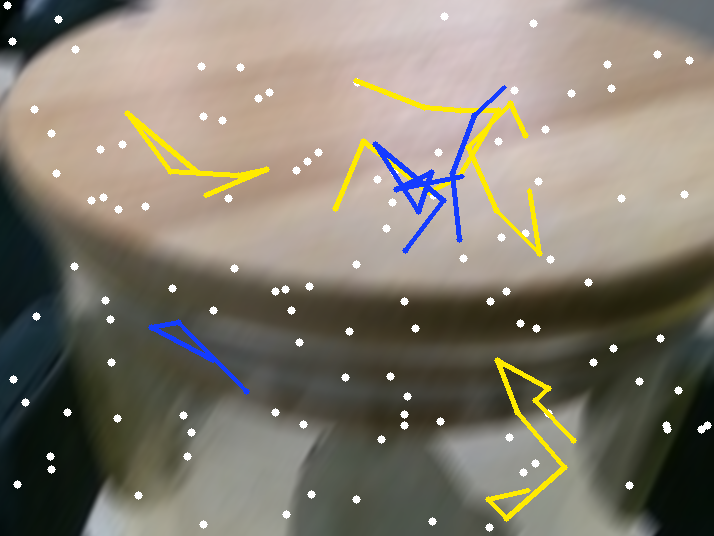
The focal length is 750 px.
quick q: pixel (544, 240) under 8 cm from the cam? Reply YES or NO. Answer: YES
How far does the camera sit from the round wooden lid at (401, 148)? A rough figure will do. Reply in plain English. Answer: Somewhere near 5 cm.
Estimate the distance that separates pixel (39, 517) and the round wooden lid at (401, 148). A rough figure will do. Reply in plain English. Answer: approx 5 cm
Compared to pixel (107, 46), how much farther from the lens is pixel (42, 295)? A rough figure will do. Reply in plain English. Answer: Pixel (42, 295) is farther by 21 cm.
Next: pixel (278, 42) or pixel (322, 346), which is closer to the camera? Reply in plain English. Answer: Pixel (322, 346) is in front.
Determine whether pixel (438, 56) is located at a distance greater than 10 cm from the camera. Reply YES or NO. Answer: NO
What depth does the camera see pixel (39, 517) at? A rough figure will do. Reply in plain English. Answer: 6 cm, roughly.
